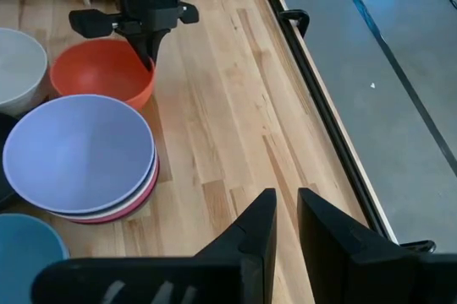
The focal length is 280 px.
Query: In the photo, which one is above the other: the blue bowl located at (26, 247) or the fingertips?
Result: The fingertips
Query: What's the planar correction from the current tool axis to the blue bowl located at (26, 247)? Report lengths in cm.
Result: Left by 33.0 cm / down by 19.1 cm
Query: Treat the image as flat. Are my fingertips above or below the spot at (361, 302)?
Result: Above
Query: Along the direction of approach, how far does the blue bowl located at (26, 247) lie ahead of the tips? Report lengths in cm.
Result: 19.9 cm
